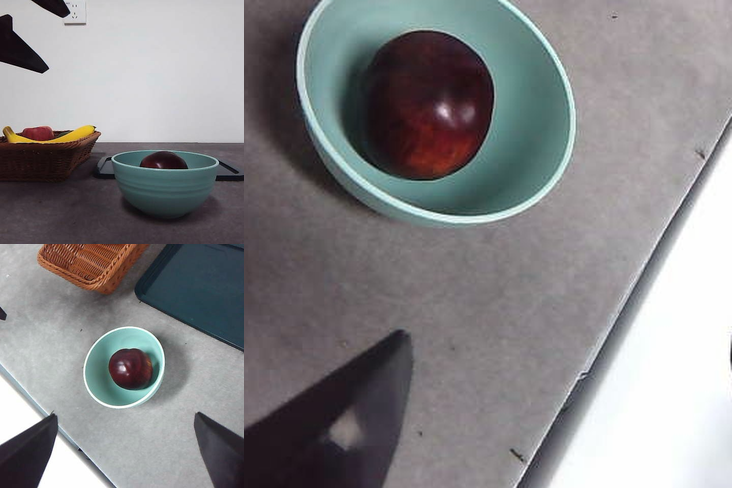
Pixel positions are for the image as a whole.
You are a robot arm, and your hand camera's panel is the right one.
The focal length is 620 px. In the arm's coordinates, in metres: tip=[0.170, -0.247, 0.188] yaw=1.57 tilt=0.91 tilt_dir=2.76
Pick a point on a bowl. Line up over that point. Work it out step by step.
Bowl: at (523, 94)
Spot straight below the gripper: (400, 433)
Gap right in the picture ≈ 0.034 m
Gap up in the picture ≈ 0.158 m
Picture right, in the arm's axes = (cos(yaw), sin(yaw)) = (cos(1.57), sin(1.57)) = (0.001, 1.000)
Picture up, in the arm's axes = (-sin(yaw), cos(yaw)) = (-1.000, 0.001)
Move = gap right * picture right + gap up * picture up = 0.034 * (0.001, 1.000) + 0.158 * (-1.000, 0.001) = (-0.158, 0.034) m
Target = tip + move = (0.170, -0.247) + (-0.158, 0.034) = (0.012, -0.213) m
Distance to move = sqrt((-0.158)^2 + 0.034^2) = 0.162 m
Lined up already (within 0.02 m)? 0.162 >= 0.02, so no
